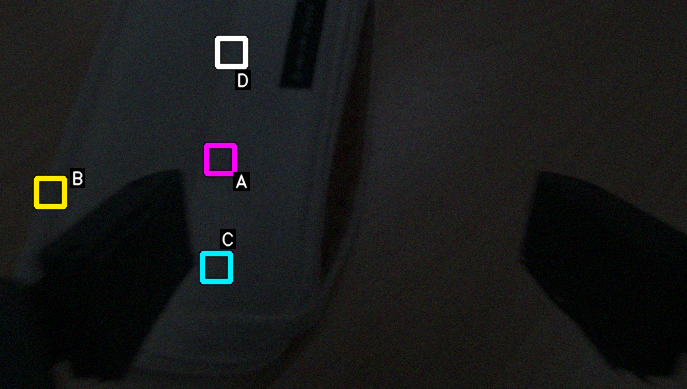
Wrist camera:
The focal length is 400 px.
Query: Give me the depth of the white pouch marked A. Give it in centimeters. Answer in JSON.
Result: {"estimate_cm": 17.9}
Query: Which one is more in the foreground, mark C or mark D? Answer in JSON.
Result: {"estimate": "mark C"}
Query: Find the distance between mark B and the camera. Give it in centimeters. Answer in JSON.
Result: {"estimate_cm": 17.1}
